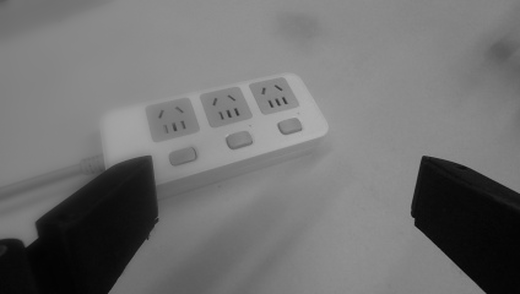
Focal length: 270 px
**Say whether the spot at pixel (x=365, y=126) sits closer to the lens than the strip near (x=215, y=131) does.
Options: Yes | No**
No

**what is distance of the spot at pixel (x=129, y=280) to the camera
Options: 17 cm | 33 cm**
17 cm

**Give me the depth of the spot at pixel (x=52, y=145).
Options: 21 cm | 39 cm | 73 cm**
21 cm

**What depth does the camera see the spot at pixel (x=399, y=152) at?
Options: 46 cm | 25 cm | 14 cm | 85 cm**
25 cm

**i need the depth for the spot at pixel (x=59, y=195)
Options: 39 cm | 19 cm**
19 cm

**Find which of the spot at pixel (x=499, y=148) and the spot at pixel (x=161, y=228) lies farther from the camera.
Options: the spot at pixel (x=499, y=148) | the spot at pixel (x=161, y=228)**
the spot at pixel (x=499, y=148)

